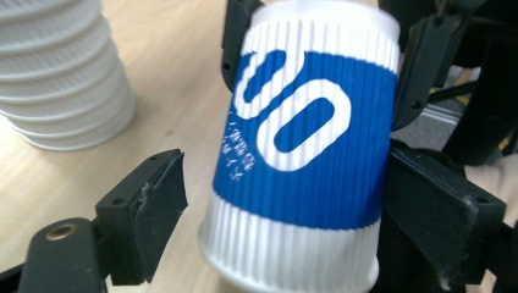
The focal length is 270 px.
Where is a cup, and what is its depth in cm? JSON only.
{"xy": [290, 227], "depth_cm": 8.1}
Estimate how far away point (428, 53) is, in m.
0.087
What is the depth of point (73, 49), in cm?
13.8
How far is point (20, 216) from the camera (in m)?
0.151
